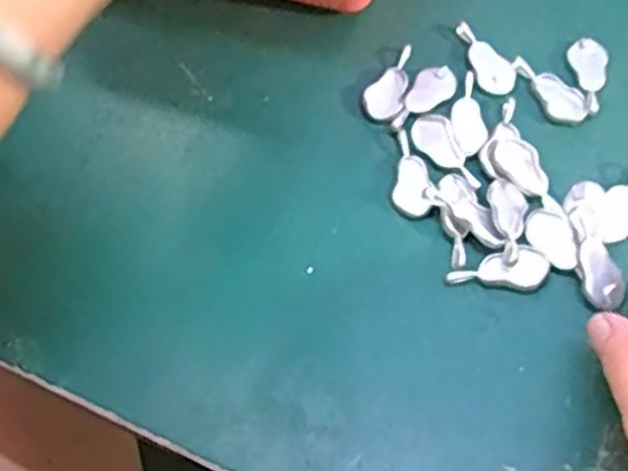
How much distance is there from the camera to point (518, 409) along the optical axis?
0.305 metres

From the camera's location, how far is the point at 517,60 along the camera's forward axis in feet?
1.228

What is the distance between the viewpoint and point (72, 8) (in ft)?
0.790

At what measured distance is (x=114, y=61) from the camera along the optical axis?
0.380 metres

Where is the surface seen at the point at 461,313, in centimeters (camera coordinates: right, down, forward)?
(6.0, 3.2, 32.4)

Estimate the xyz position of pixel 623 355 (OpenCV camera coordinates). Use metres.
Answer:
(0.106, 0.041, 0.272)

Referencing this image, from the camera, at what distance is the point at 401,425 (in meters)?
0.304

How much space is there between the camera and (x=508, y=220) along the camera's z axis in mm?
334

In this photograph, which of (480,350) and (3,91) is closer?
(3,91)

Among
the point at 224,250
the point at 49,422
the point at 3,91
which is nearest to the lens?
the point at 3,91

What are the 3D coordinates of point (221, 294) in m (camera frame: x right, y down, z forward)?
(-0.038, 0.024, 0.333)

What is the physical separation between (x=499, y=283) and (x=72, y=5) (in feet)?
0.630

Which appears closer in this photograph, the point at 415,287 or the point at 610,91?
the point at 415,287

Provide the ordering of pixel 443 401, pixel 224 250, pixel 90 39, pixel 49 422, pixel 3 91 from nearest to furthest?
pixel 3 91
pixel 443 401
pixel 224 250
pixel 90 39
pixel 49 422

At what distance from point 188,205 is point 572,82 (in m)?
0.184

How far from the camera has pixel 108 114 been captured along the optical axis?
0.371 meters

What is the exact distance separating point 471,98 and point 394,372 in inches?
5.28

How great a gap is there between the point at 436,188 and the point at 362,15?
0.107 metres

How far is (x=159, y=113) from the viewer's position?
37.4 centimetres

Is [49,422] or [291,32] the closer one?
[291,32]

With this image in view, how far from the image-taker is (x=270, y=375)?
0.314m

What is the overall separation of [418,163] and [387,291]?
0.198 feet
